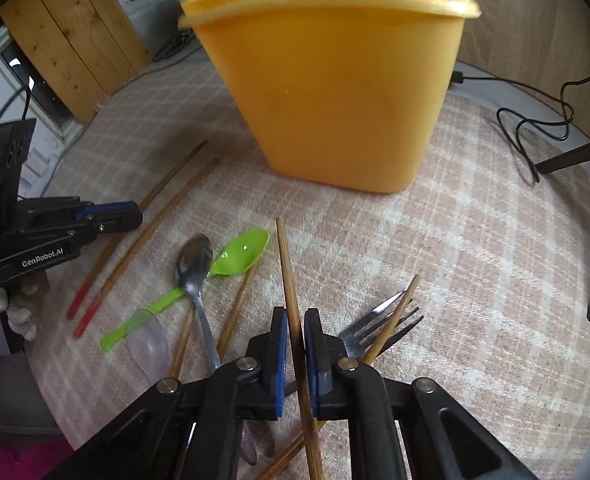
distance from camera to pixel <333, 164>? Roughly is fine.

Roughly 16 centimetres

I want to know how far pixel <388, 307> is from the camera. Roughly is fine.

Roughly 14 centimetres

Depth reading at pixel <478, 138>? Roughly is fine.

Roughly 18 centimetres

